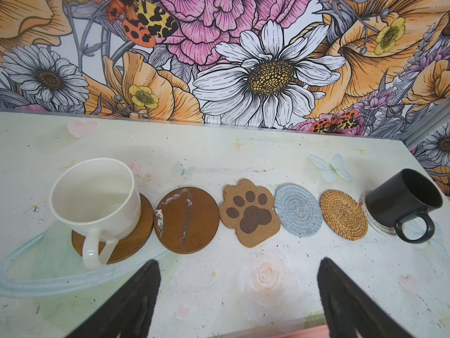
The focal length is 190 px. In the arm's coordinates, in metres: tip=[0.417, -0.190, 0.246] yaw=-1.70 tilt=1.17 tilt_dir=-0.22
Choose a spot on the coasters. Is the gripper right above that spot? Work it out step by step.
Coasters: pixel (248, 216)
Where the gripper would land: (202, 312)
Offset right in the picture ≈ 0.069 m
Offset up in the picture ≈ 0.136 m
Picture right, in the arm's axes = (cos(yaw), sin(yaw)) = (cos(-1.70), sin(-1.70)) = (-0.129, -0.992)
Picture up, in the arm's axes = (-sin(yaw), cos(yaw)) = (0.992, -0.129)
Move = offset right × picture right + offset up × picture up = 0.069 × (-0.129, -0.992) + 0.136 × (0.992, -0.129) = (0.126, -0.086) m
Goal = tip + move = (0.417, -0.190) + (0.126, -0.086) = (0.543, -0.276) m
Distance to move = √(0.126² + (-0.086)²) = 0.153 m
Lined up (within 0.02 m)? 0.153 ≥ 0.02, so no
